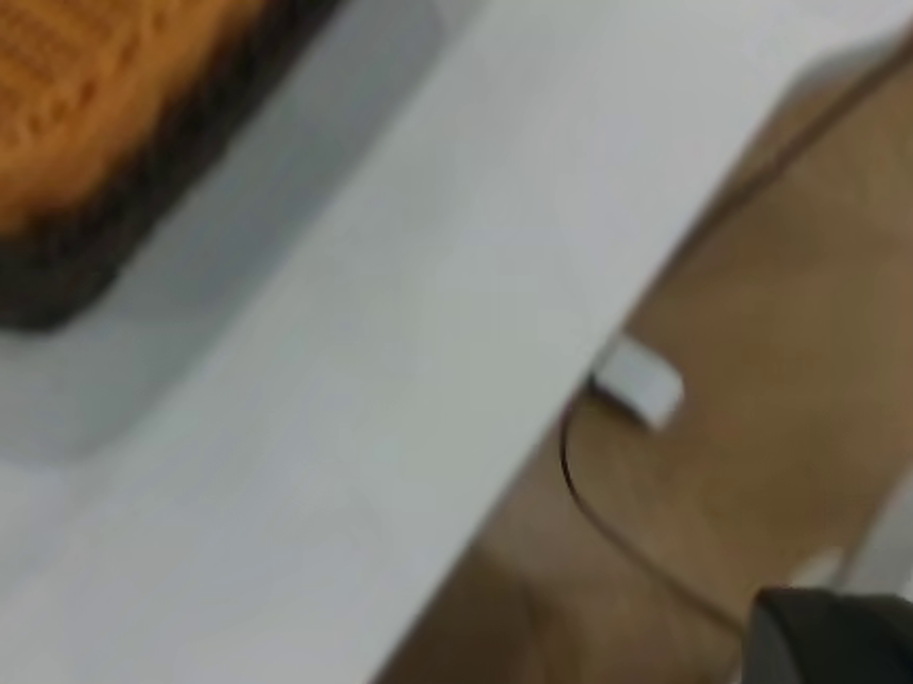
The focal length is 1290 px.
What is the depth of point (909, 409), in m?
1.507
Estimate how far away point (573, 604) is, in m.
1.333
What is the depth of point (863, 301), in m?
1.546
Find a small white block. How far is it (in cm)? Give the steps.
Pixel: (638, 384)
Edge pixels: (622, 407), (657, 354)
Apparent size = sqrt((657 - 622)^2 + (407 - 354)^2) = 64 px
Actual size: about 7.1 cm
Depth = focal length * actual size / apparent size = 1290 * 7.1 / 64 = 143.1 cm
